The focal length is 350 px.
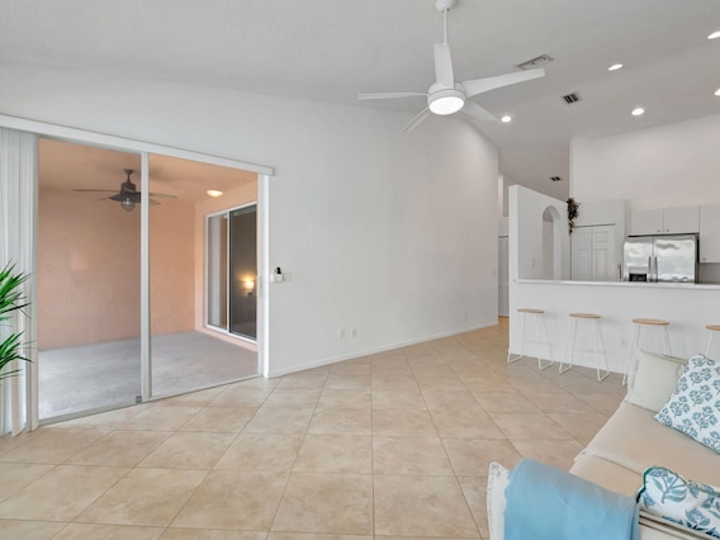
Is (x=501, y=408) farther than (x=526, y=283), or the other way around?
(x=526, y=283)

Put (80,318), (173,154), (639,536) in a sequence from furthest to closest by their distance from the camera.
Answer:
1. (80,318)
2. (173,154)
3. (639,536)

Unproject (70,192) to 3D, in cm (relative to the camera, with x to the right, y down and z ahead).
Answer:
(-428, -115, 505)

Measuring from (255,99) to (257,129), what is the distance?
34cm

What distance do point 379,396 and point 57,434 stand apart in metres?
2.70

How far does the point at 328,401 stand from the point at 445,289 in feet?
11.7

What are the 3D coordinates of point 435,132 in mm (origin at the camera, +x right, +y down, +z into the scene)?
(1302, -2385, 6087)

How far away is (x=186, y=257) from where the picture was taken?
6571 millimetres

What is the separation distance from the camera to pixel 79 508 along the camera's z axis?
6.08 ft

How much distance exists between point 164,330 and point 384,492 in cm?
565

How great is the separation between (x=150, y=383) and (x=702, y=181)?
8426 millimetres

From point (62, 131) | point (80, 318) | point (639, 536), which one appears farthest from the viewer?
point (80, 318)

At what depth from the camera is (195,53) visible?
3.02 m

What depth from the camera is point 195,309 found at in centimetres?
665

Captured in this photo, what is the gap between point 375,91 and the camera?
4299 millimetres

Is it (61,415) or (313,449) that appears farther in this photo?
(61,415)

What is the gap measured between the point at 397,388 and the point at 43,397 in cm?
352

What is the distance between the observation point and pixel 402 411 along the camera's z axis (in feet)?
10.4

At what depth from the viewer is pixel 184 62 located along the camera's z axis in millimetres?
3112

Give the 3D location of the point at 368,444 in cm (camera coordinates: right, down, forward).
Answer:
(6, 129, 258)

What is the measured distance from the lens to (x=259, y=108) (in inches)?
158

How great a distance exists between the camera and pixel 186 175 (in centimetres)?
465

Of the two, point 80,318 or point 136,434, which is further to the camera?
point 80,318
